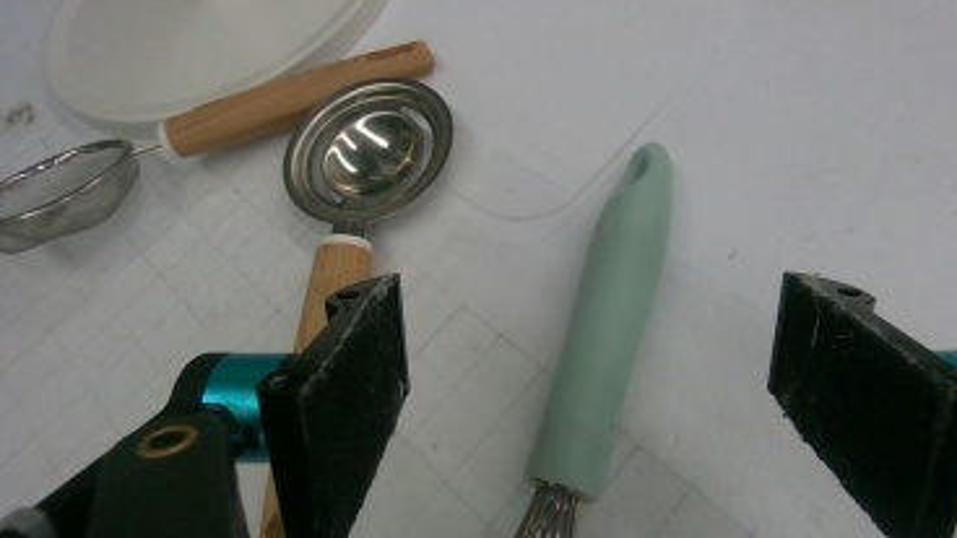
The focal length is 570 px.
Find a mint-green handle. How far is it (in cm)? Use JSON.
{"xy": [570, 456], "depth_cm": 14.7}
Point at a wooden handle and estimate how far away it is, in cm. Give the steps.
Pixel: (261, 113)
Edges: (165, 143), (432, 54)
Span in pixels = sqrt((432 - 165)^2 + (143 - 54)^2) = 281 px
Actual span: about 11.9 cm
Distance = focal length * actual span / span in pixels = 570 * 11.9 / 281 = 24.1 cm
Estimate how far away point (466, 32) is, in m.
0.266
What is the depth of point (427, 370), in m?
0.194
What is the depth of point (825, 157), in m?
0.199
